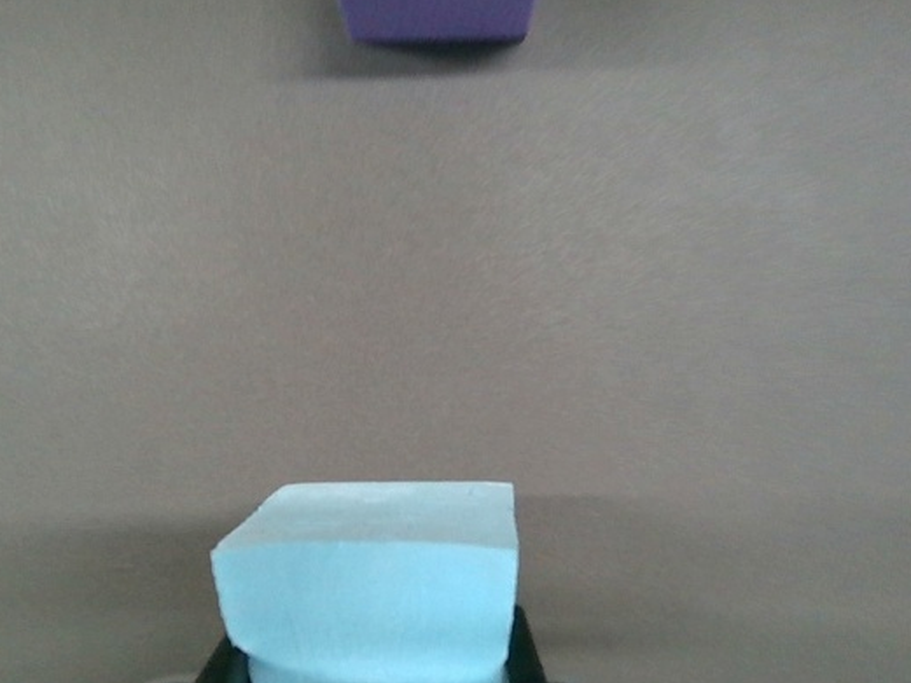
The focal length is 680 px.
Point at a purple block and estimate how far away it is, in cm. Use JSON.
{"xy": [464, 20], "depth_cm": 22.0}
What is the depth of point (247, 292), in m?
0.24
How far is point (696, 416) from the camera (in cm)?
24.0
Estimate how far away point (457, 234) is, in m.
0.24
